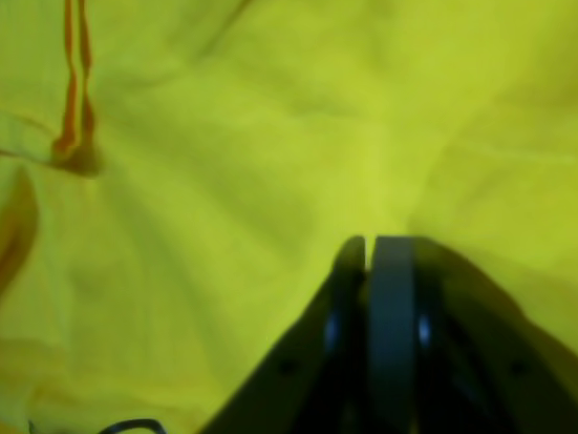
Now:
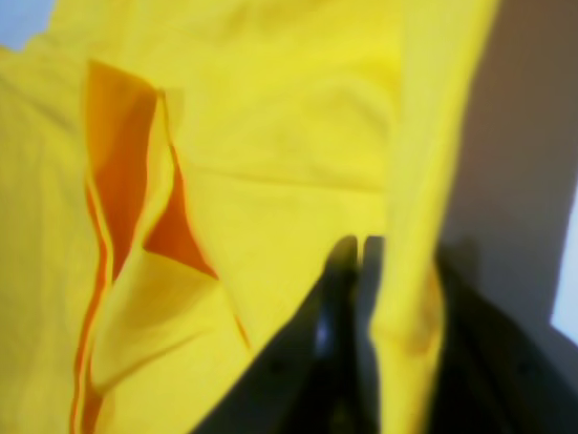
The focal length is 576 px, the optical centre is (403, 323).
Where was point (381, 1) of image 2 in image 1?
out of view
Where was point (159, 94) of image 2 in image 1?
out of view
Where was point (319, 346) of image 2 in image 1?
on the gripper
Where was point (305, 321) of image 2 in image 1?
on the gripper
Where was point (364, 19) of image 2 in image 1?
out of view
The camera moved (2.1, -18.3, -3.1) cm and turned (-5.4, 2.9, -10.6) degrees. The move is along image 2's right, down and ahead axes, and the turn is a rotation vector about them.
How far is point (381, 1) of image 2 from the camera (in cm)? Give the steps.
Same point in image 1: out of view, so can't triangulate
Depth ≈ 12.4 cm
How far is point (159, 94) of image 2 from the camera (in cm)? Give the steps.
Same point in image 1: out of view, so can't triangulate
Depth ≈ 17.2 cm
